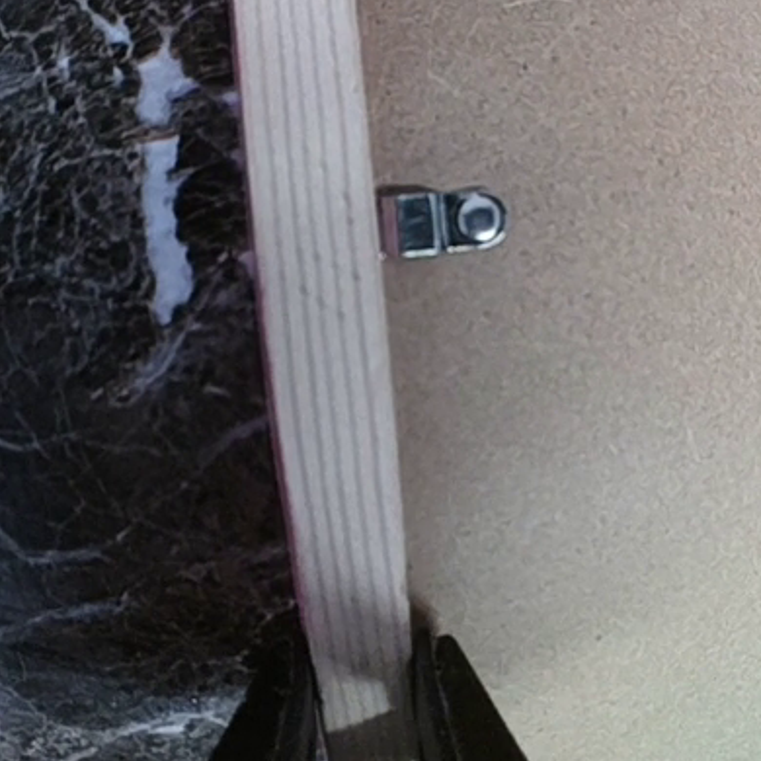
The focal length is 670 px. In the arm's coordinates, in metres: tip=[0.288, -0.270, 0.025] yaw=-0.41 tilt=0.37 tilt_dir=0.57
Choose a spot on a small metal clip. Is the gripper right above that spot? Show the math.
Small metal clip: at (426, 221)
Going straight down, the gripper lands at: (355, 640)
Offset right in the picture ~ 0.010 m
Offset up in the picture ~ 0.065 m
Picture right, in the arm's axes = (cos(yaw), sin(yaw)) = (cos(-0.41), sin(-0.41)) = (0.917, -0.399)
Picture up, in the arm's axes = (-sin(yaw), cos(yaw)) = (0.399, 0.917)
Move = offset right * picture right + offset up * picture up = 0.010 * (0.917, -0.399) + 0.065 * (0.399, 0.917) = (0.035, 0.056) m
Goal = tip + move = (0.288, -0.270) + (0.035, 0.056) = (0.323, -0.214) m
Distance to move = sqrt(0.035**2 + 0.056**2) = 0.066 m
Lined up (within 0.02 m)? 0.066 >= 0.02, so no
